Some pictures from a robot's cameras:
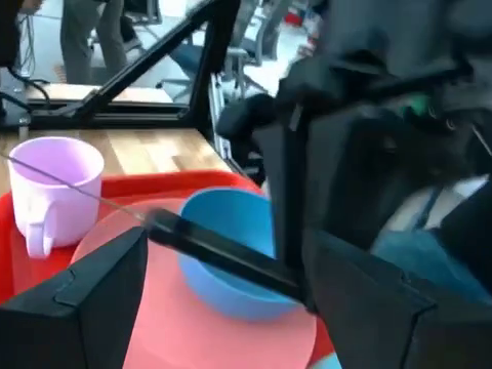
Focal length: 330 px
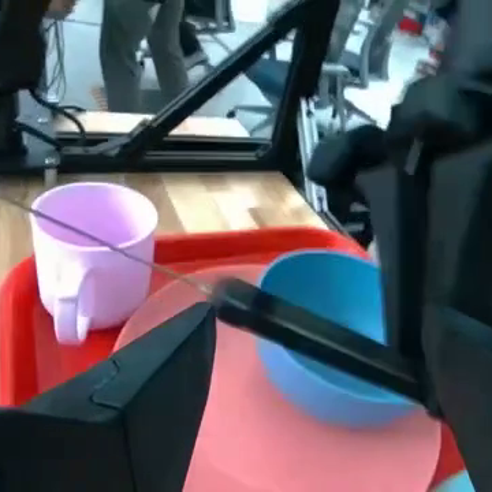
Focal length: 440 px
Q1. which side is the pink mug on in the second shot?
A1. Left.

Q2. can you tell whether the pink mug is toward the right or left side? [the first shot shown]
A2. Left.

